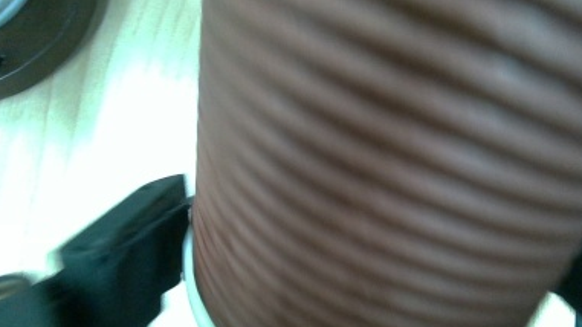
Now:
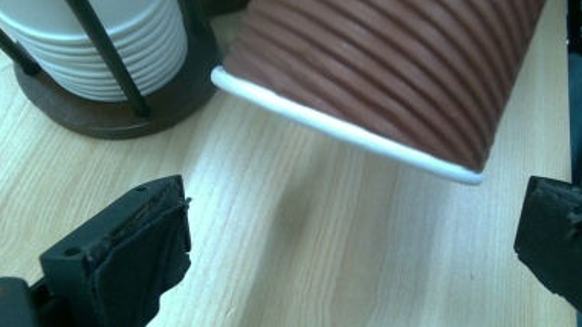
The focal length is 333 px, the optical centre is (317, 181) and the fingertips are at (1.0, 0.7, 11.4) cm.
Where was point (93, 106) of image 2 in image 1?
out of view
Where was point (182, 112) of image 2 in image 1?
[57, 51]
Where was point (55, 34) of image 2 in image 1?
out of view
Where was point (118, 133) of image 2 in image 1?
out of view
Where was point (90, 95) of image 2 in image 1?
out of view
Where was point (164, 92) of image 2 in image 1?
[17, 24]
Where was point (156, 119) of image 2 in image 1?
[19, 69]
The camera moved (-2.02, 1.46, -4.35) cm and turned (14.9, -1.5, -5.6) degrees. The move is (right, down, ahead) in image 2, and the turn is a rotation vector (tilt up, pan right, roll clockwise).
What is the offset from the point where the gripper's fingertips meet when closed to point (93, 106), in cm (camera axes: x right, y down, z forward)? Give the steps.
Match in image 1: out of view, so can't triangulate
Estimated depth ~ 17.6 cm
Right of the camera ~ -12.0 cm
Down from the camera ~ -4.1 cm
Offset = (right, down, depth) - fingertips = (-12.0, -4.1, 17.6) - (1.0, 0.7, 11.4) = (-13.0, -4.8, 6.2) cm
Is that point where the fingertips would close? no
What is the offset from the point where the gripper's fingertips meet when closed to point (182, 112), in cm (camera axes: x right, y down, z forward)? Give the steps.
Match in image 1: (57, 51)
Lens distortion: small
Corrected for the turn = (57, 51) rotated by (-14.9, 1.5, 5.6) degrees = (97, 123)
Shift in x = 97 - 182 = -85 px
Pixels from centre = 97 - 317 = -220 px
Depth = (focal length * move right - pixels from centre * move ahead) / shift = (333 * (-2.02) - (-220) * (-4.35)) / (-85) = (-672.66 - 957) / (-85) = -1629.66 / (-85) = 19.2 cm
Right of the camera = (x - centre x) * depth / focal length = (182 - 317) * 19.2 / 333 = -7.8 cm
Down from the camera = (y - centre y) * depth / focal length = (112 - 181) * 19.2 / 333 = -4.0 cm
Offset = (right, down, depth) - fingertips = (-7.8, -4.0, 19.2) - (1.0, 0.7, 11.4) = (-8.8, -4.7, 7.8) cm
Is that point where the fingertips would close? no
